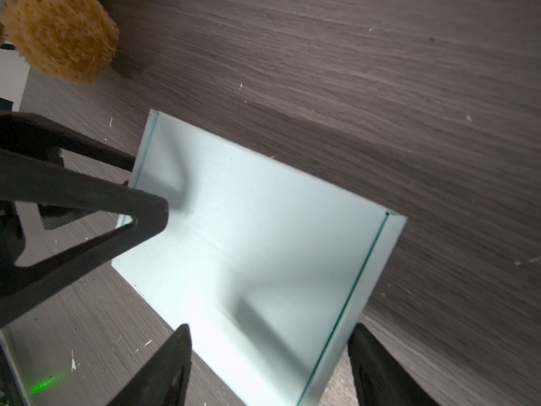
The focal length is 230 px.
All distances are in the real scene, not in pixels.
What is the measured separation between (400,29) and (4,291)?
0.686 ft

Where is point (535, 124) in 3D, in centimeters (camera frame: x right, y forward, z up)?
(11.4, 9.8, 3.2)

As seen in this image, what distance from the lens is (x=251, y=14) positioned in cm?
16.7

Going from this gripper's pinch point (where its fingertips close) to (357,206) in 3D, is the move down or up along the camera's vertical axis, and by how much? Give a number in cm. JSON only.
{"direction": "up", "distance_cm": 5.0}

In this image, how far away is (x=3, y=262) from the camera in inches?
3.47

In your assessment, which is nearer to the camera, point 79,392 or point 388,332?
point 388,332

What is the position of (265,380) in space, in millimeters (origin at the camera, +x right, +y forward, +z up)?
(-2, 100, -74)

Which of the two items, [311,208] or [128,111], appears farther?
[128,111]

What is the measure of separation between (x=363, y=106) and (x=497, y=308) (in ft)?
0.360

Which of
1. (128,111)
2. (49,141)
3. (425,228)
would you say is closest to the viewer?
(425,228)

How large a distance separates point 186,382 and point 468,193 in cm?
14.3

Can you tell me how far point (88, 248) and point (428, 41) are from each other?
0.187 meters

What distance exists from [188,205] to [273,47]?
4.58 inches

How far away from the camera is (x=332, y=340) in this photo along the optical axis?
89mm

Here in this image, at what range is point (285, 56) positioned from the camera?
0.153 metres

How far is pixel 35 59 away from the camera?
17.8cm

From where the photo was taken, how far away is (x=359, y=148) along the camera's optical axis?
5.06 inches

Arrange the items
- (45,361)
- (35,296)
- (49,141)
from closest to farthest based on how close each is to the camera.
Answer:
(35,296)
(49,141)
(45,361)

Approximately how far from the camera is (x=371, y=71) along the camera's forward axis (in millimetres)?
128

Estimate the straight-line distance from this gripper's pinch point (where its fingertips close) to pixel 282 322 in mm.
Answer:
8

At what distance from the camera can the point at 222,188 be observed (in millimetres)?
116

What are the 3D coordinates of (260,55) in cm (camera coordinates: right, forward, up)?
(-0.7, 16.1, 9.7)

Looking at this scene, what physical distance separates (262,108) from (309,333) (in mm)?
131

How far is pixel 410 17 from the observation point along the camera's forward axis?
12.1cm

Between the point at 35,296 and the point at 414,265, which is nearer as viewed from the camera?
the point at 35,296

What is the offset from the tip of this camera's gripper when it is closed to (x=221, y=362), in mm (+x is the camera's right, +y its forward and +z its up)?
(-23, 16, -21)

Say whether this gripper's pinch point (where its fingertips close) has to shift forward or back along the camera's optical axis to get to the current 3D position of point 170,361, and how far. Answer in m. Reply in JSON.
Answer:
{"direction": "back", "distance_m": 0.021}
